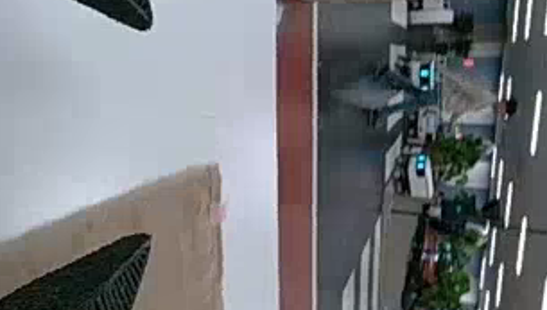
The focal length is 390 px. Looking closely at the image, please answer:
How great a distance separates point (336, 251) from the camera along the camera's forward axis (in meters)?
4.11

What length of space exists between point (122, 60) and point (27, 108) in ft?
0.28

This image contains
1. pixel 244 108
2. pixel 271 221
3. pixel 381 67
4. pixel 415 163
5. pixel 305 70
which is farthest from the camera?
pixel 415 163

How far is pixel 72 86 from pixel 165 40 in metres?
0.10

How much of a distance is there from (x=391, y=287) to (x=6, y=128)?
8.63m

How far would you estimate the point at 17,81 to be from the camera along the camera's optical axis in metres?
0.25

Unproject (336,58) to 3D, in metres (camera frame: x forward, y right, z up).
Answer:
(3.569, 0.594, 0.911)

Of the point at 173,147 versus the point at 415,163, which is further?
the point at 415,163

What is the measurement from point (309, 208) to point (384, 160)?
11.958 feet

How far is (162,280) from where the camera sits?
0.39m

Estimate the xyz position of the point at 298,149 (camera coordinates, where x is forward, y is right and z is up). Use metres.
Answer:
(2.884, 0.193, 0.042)

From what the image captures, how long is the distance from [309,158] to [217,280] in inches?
104.87

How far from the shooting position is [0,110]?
24.4 cm

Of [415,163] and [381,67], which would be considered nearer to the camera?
[381,67]

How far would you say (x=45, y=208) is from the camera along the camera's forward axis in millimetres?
277

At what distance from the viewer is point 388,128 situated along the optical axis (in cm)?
662.5

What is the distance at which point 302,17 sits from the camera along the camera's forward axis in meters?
2.74

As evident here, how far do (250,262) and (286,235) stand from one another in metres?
2.29

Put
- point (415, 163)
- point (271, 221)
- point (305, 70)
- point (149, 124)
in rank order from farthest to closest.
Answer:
point (415, 163), point (305, 70), point (271, 221), point (149, 124)

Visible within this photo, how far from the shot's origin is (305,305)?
3.34 metres

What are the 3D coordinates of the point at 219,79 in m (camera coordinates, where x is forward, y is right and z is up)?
(0.447, -0.060, 0.086)

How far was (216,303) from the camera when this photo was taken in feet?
1.59

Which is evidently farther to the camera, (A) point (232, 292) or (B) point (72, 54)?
(A) point (232, 292)
